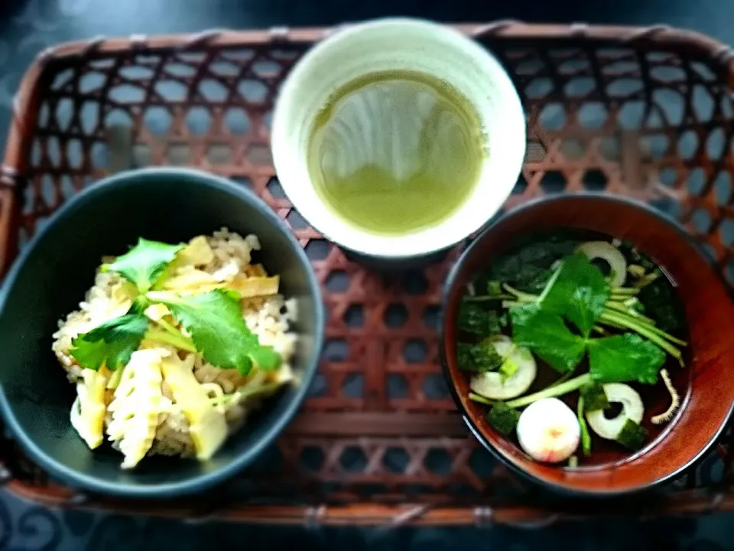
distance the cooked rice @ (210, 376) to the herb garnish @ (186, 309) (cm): 2.7
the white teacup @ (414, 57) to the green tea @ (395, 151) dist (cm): 3.5
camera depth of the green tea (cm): 41.7
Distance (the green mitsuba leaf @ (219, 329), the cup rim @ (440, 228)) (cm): 8.4
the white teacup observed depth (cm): 40.4
